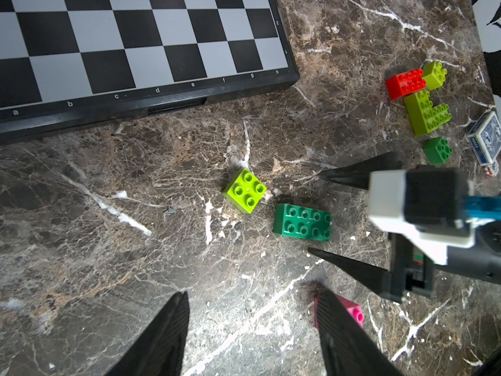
Is the chequered board @ [58, 39] found to the left or right of the lime square brick @ [244, 190] in this wrist-cam image?
Answer: left
is the lime square brick @ [244, 190] more than 60 mm across
(Y/N)
Answer: N
On screen, is the lime square brick @ [244, 190] positioned down or up compared with the chequered board @ [58, 39]?
Answer: down
